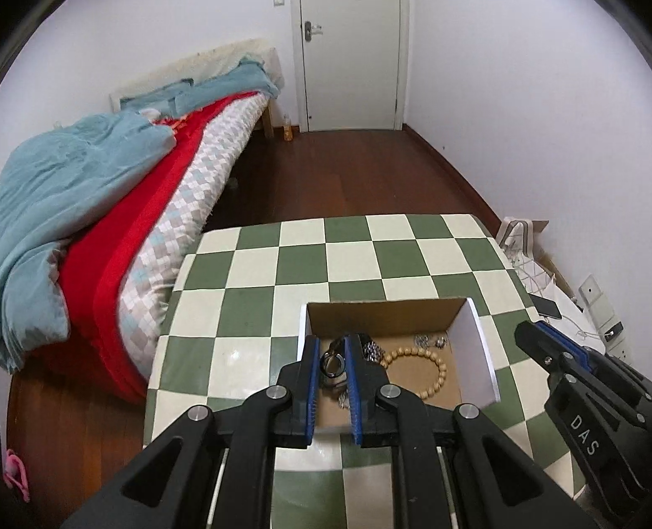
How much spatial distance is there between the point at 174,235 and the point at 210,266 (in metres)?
0.149

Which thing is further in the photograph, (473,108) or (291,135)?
(291,135)

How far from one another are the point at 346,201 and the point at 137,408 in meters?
1.291

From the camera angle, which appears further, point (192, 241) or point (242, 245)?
point (192, 241)

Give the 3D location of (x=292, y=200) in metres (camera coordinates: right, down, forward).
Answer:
(-0.176, -0.335, 1.301)

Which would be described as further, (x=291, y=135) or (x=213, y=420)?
(x=291, y=135)

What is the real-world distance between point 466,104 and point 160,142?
1.498 m

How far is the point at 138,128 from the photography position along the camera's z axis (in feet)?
1.876

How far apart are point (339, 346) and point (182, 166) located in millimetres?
660

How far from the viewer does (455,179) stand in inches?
55.38

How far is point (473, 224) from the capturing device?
1.458 feet

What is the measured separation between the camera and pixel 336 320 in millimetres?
271

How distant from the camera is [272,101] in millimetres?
1823

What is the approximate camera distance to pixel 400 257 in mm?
386

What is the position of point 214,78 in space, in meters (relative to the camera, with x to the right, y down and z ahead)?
(-0.855, -1.432, 1.439)

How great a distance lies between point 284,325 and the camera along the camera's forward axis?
1.026 feet

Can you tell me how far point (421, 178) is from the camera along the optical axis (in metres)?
1.454
